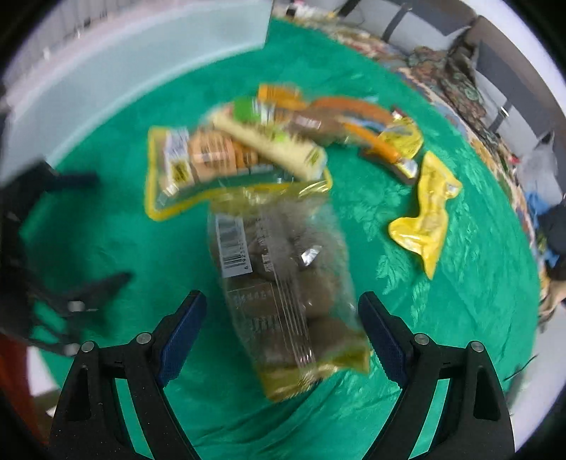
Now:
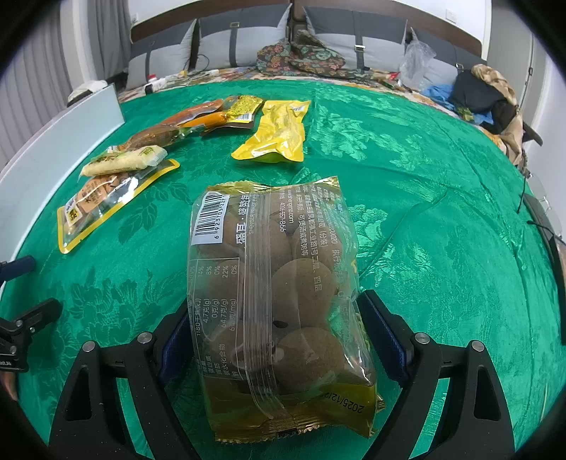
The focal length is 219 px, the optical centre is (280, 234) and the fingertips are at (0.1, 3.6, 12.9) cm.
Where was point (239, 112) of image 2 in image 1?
[404, 150]
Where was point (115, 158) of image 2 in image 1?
[271, 139]
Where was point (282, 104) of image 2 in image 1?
[442, 175]
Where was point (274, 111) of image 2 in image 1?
[433, 180]
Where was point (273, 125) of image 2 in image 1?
[427, 201]
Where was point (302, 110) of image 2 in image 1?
[452, 193]
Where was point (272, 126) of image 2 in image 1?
[428, 204]
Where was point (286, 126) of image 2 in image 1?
[438, 217]
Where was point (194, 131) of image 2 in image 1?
[357, 145]
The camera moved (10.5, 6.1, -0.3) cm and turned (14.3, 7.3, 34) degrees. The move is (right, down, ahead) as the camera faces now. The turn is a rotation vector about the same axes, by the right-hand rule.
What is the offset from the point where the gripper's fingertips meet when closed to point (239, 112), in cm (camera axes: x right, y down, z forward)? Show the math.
In image 1: (404, 150)
Lens distortion: too large to triangulate
Depth ≈ 25.2 cm
Right of the camera ≈ -5.3 cm
Down from the camera ≈ -16.0 cm
From the fingertips = (right, down, depth) - fingertips = (-5.3, -16.0, 25.2) - (0.1, 3.6, 12.9) = (-5.4, -19.6, 12.3) cm
Is that point where the fingertips would close? no
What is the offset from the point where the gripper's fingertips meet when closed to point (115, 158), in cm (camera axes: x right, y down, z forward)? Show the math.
In image 1: (271, 139)
Lens distortion: too large to triangulate
Depth ≈ 15.4 cm
Right of the camera ≈ -15.5 cm
Down from the camera ≈ -7.2 cm
From the fingertips = (right, down, depth) - fingertips = (-15.5, -7.2, 15.4) - (0.1, 3.6, 12.9) = (-15.6, -10.8, 2.5) cm
Is that point where the fingertips would close? no
